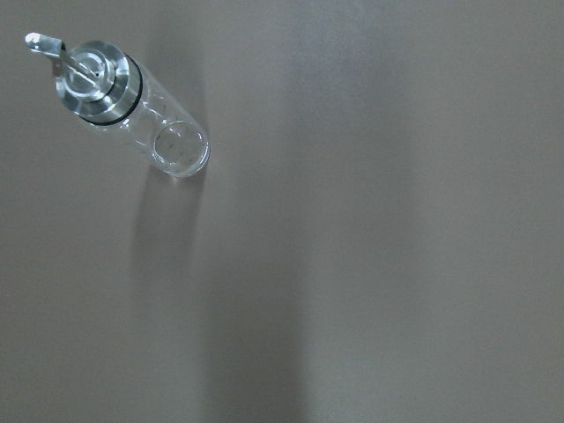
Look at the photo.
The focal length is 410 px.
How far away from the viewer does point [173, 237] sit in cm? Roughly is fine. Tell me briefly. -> I'd say 41 centimeters.
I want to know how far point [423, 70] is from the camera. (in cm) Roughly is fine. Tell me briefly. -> Depth: 41 centimeters.
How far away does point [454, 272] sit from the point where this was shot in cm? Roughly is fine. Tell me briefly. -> Maybe 39 centimeters.
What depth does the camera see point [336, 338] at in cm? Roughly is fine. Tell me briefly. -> About 39 centimeters.
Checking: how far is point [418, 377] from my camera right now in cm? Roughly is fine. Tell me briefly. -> Approximately 38 centimeters.
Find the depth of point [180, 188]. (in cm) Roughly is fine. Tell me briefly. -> Its depth is about 42 centimeters.
